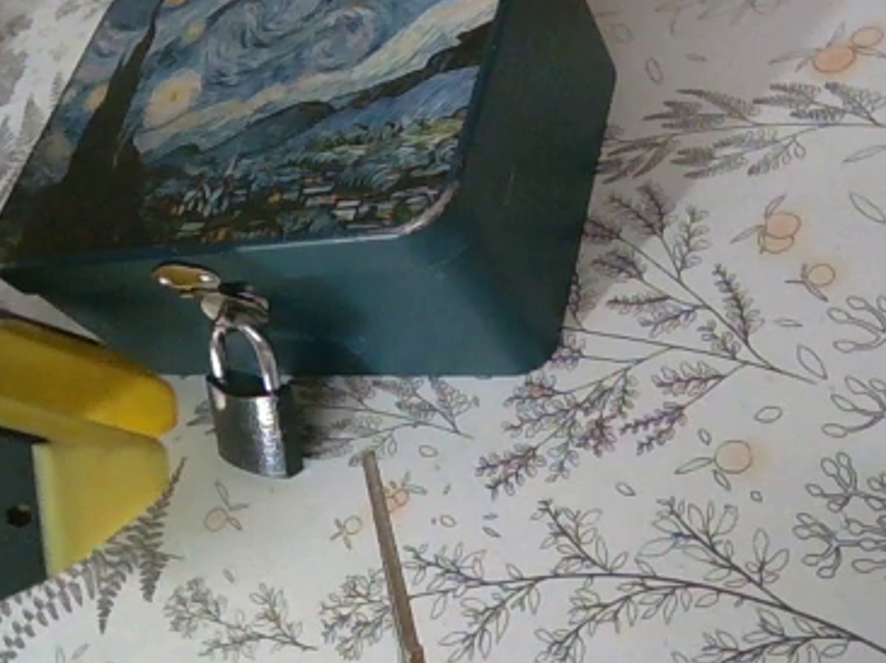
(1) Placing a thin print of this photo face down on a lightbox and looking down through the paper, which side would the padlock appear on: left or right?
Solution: Right
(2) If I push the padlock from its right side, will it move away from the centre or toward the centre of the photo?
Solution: Away from the centre
